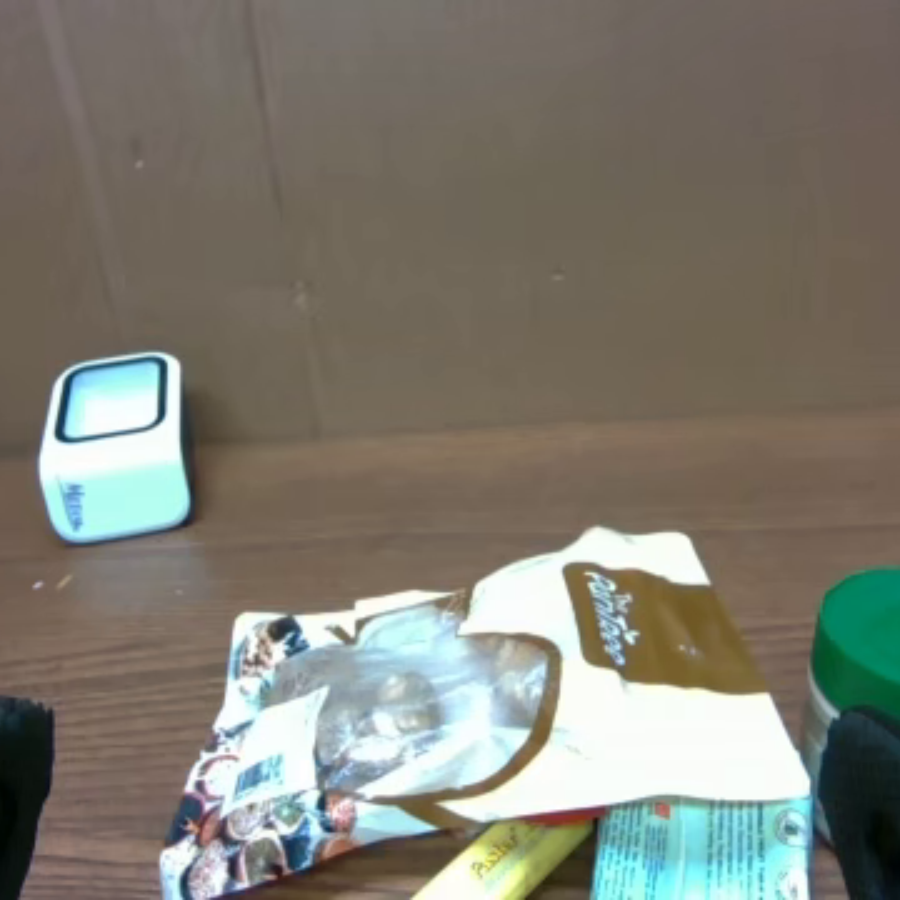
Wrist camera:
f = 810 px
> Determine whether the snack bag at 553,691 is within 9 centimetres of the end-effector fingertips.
No
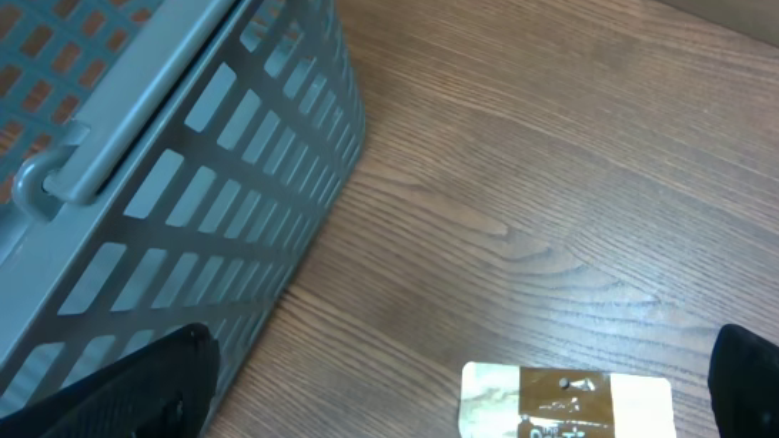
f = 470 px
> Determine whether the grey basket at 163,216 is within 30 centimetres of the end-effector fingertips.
Yes
